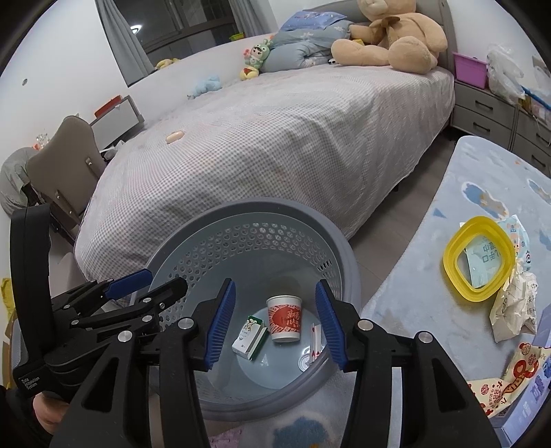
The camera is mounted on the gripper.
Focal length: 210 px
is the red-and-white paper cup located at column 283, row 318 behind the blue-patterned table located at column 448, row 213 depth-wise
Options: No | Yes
Yes

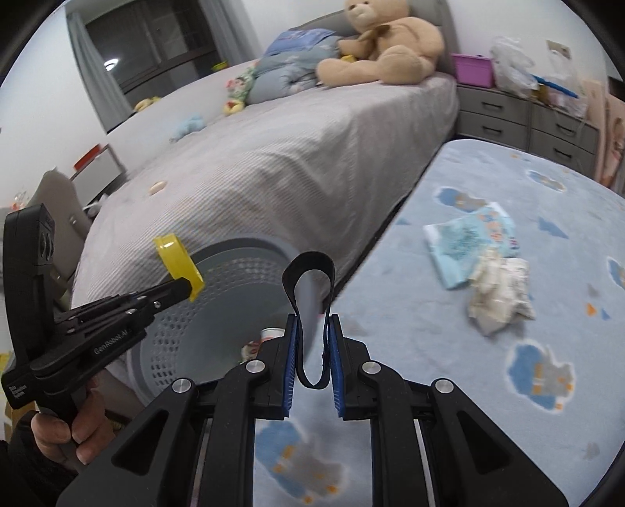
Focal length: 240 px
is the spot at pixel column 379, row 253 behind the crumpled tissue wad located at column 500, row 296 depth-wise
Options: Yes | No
Yes

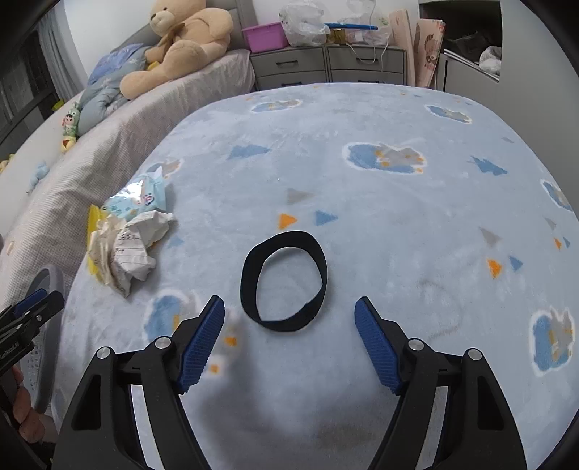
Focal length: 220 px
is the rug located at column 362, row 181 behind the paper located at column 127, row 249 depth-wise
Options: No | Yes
Yes

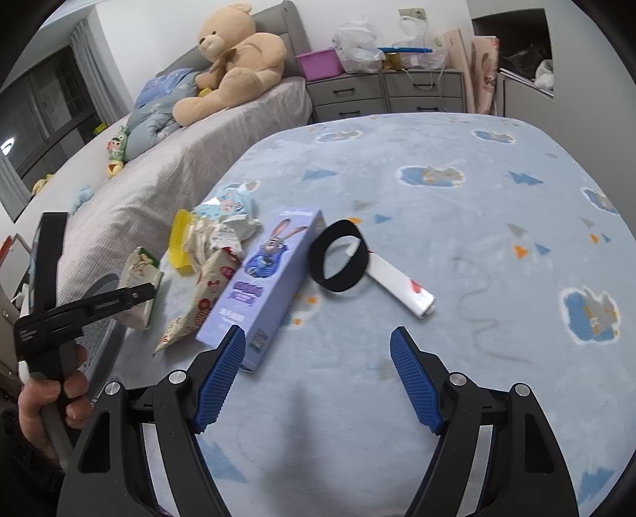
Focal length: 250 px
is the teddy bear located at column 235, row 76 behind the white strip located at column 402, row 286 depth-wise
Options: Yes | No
Yes

